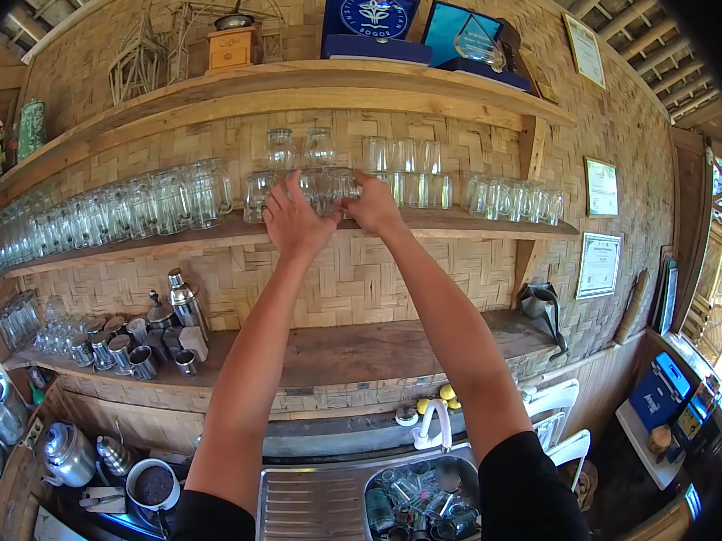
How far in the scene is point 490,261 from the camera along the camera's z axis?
0.724 m

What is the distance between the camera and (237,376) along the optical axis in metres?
0.246

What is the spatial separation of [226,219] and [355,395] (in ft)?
2.016

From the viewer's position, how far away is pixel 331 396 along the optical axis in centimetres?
77.2

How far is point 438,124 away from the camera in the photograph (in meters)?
0.612

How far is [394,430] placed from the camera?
730 mm

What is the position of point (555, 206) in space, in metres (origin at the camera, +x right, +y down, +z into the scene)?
(0.497, -0.166, 0.564)

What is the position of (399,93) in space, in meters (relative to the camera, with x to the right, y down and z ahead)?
(0.094, -0.401, 0.534)

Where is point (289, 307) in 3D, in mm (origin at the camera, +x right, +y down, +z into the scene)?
(-87, 45, 329)

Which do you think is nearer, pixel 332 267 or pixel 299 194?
pixel 299 194

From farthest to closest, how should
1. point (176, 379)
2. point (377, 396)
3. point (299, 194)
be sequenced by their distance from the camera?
1. point (377, 396)
2. point (176, 379)
3. point (299, 194)

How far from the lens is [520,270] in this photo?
730 mm

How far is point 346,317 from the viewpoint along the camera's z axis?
2.305 ft

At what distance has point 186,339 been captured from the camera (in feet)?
1.692

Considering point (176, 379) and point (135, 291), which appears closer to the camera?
point (176, 379)

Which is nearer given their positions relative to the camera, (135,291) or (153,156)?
(153,156)

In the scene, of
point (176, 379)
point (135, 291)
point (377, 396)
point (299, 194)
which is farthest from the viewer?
point (377, 396)

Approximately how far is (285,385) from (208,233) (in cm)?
33.7

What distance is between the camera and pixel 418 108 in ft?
1.847

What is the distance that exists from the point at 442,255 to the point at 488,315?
9.24 inches

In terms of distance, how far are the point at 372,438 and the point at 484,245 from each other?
0.651 m

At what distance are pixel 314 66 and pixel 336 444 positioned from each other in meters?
0.928

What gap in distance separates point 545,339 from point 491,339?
20.41 inches
